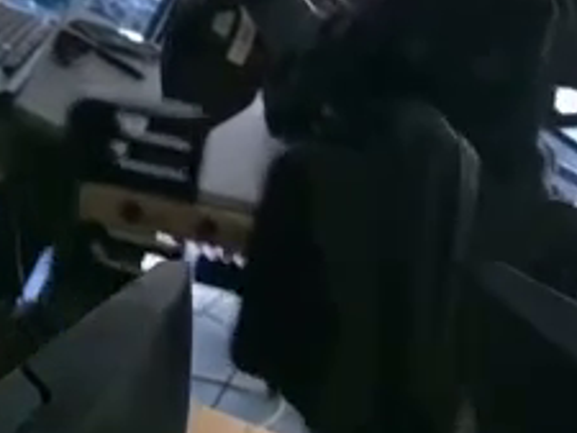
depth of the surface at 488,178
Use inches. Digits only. 8.6
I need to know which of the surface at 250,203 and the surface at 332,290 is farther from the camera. surface at 250,203
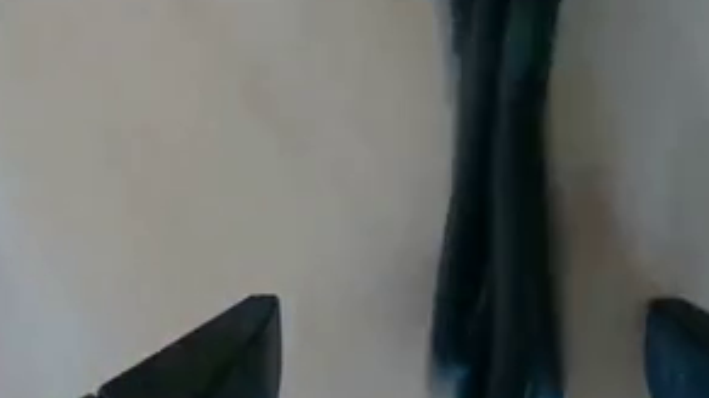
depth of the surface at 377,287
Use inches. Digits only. 4.9
